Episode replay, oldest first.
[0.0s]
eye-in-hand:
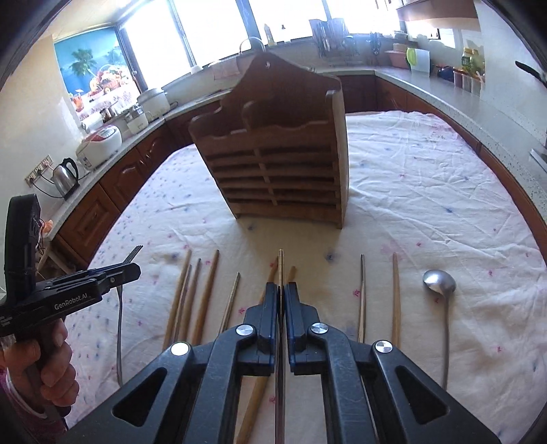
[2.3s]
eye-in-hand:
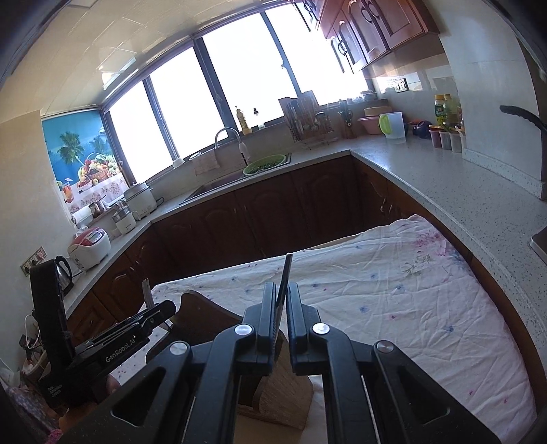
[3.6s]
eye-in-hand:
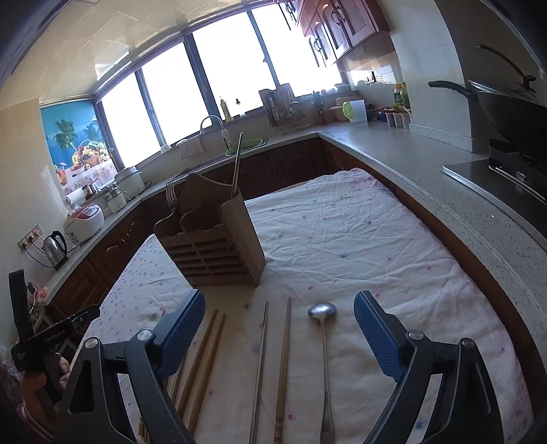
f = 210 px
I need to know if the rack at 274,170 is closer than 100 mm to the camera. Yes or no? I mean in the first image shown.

no

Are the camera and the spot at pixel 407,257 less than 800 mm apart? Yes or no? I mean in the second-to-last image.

yes

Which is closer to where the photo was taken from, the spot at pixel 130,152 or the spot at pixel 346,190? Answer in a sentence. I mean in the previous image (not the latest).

Of the spot at pixel 346,190 and the spot at pixel 130,152, the one nearer the lens is the spot at pixel 346,190.

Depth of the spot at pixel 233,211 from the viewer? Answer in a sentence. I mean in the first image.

Seen from the camera, the spot at pixel 233,211 lies at a depth of 269 mm.

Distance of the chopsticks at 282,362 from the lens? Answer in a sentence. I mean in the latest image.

The chopsticks at 282,362 appear at a camera distance of 204 mm.

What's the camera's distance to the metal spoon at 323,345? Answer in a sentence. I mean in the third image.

In camera coordinates, the metal spoon at 323,345 has a depth of 208 mm.

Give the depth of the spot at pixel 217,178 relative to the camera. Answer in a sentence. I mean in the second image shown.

The z-distance from the camera to the spot at pixel 217,178 is 1696 mm.

